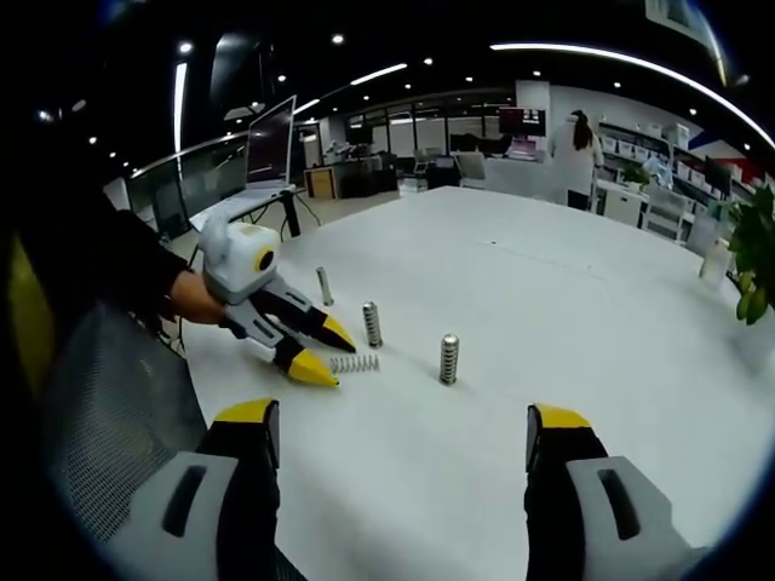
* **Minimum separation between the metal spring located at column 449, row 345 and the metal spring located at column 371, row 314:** 81 mm
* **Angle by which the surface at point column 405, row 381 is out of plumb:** 90°
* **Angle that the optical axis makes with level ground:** 31°
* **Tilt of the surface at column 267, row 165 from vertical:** 13°
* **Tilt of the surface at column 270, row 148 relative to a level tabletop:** 78°
